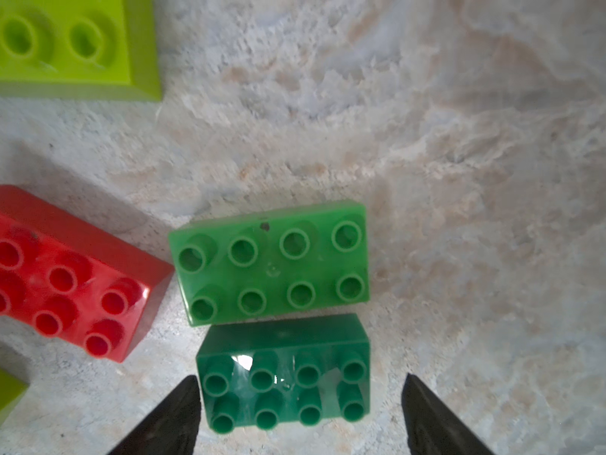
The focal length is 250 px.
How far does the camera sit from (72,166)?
0.097 m

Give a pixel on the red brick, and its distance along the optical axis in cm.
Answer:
[51, 272], 7.8 cm

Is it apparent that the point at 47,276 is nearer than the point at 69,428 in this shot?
Yes

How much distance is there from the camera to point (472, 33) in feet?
0.323

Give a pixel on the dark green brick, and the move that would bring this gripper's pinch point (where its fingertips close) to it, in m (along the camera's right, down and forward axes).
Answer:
[283, 378], offset (-0.006, -0.003, -0.001)

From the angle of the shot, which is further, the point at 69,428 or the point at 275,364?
the point at 69,428

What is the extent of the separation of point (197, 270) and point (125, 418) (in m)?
0.096

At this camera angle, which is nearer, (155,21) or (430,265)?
(155,21)

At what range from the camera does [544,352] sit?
126mm

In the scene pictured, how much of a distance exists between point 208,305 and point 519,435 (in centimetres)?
17.5

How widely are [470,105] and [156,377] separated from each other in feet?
0.568

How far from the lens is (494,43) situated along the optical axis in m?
0.099

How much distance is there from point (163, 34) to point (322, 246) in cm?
8.9

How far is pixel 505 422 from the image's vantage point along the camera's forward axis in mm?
132

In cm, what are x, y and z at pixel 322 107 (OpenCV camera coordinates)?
(0.7, -4.2, 9.9)

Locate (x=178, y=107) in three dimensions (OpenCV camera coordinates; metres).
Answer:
(-0.046, -0.042, 0.096)

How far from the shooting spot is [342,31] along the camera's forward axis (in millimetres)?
95

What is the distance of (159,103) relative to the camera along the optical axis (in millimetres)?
95

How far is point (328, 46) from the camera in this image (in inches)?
3.77
